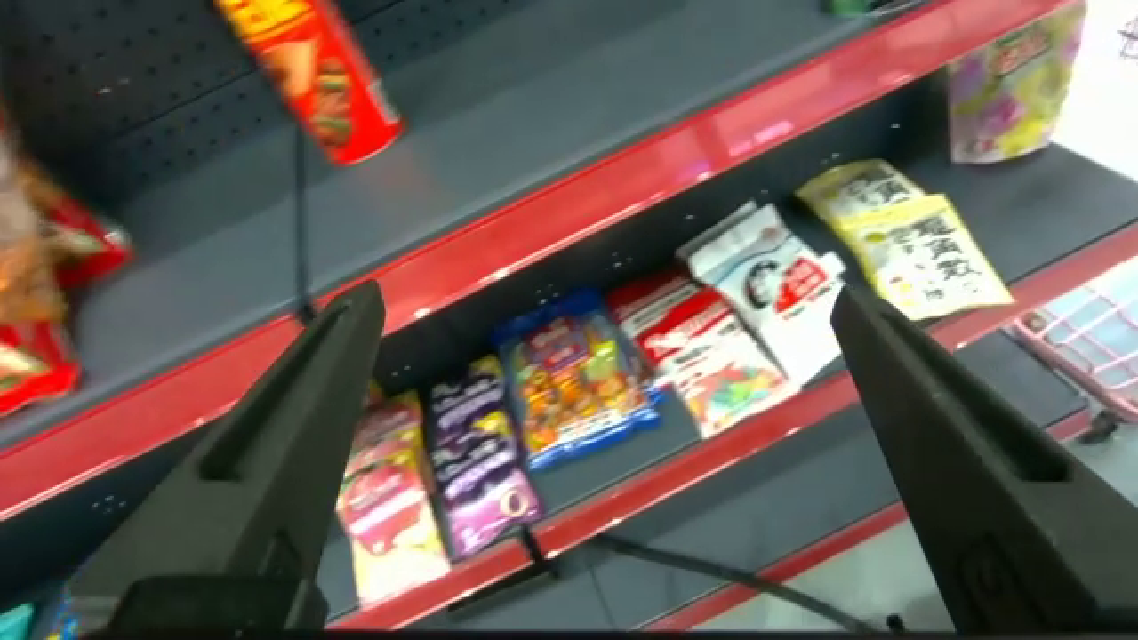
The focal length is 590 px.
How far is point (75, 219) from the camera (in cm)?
49.3
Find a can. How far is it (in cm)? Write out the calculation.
Location: (294, 32)
Edge pixels: (277, 90), (351, 37)
Span in the image = √((351 - 277)² + (90 - 37)²) = 91 px
Physical span ≈ 6.8 cm
Depth = focal length · physical span / span in the image = 590 · 6.8 / 91 = 44.1 cm
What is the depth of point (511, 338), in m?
0.829
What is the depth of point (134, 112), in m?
0.548
